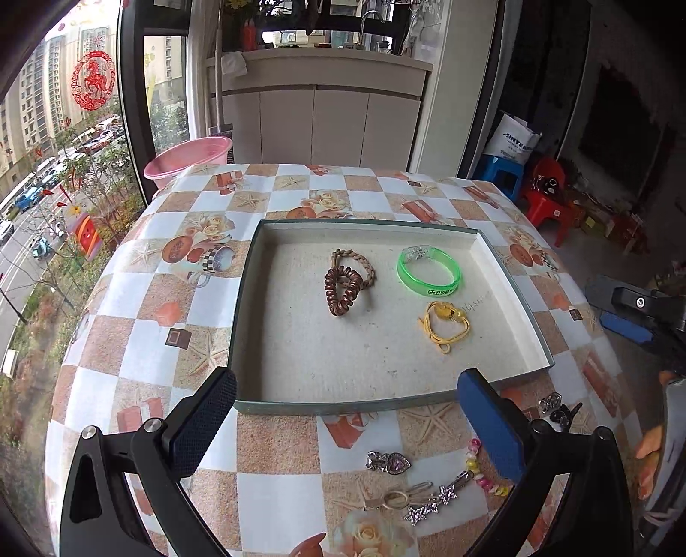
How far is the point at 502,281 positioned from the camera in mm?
281

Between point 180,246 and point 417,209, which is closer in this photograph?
point 180,246

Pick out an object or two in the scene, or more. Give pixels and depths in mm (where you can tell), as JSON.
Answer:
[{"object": "gold clip", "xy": [397, 499], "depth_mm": 147}, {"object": "green bangle", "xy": [429, 270]}, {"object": "star hairpin", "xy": [433, 501], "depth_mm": 142}, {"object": "heart clip", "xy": [388, 463], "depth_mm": 162}, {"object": "shallow grey tray", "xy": [510, 295], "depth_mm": 266}, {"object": "pink-and-yellow bead bracelet", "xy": [480, 469]}]

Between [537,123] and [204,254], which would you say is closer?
[204,254]

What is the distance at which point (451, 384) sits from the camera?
0.692ft

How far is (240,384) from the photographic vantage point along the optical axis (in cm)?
18.6

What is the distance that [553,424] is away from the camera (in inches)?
7.23

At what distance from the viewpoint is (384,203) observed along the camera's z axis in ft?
1.329

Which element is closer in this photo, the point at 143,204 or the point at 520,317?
the point at 520,317

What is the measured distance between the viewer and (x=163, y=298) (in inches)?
9.21

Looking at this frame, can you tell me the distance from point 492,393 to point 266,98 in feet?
4.947

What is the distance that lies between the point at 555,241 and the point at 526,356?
6.379 feet

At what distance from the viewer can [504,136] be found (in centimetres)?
116.4

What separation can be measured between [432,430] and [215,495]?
0.581 ft

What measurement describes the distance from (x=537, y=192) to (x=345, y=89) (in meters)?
1.395

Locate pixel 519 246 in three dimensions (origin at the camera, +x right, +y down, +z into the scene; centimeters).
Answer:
(29.5, -8.0, 37.4)

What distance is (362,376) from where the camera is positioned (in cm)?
21.1

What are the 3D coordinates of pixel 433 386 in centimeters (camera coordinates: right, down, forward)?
(7.6, 8.0, 21.0)
